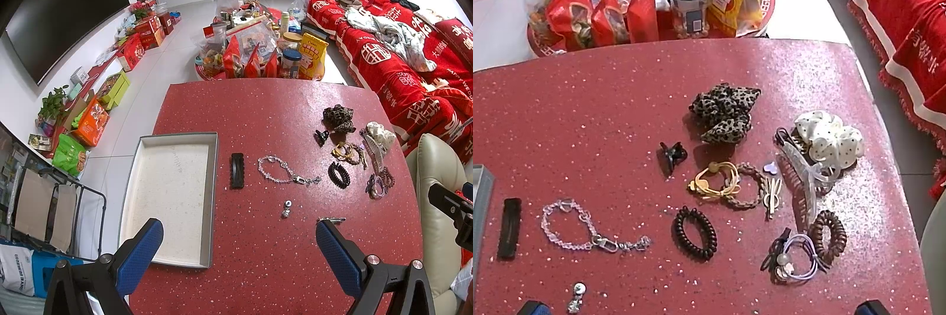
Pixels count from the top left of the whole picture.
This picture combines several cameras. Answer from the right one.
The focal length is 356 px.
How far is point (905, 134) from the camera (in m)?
1.122
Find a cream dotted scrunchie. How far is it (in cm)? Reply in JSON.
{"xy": [829, 141], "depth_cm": 41.7}
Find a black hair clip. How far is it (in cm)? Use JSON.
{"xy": [509, 228], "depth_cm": 40.5}
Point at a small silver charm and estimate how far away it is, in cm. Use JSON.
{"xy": [577, 298], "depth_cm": 37.0}
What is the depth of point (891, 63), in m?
1.071
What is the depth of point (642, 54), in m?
0.538
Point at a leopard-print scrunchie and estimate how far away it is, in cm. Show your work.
Position in the image: (724, 112)
Endpoints: (688, 108), (750, 118)
Apparent size = sqrt((750 - 688)^2 + (118 - 108)^2) = 63 px
Actual size ≈ 8.3 cm
Depth = focal length * actual size / apparent size = 356 * 8.3 / 63 = 46.9 cm
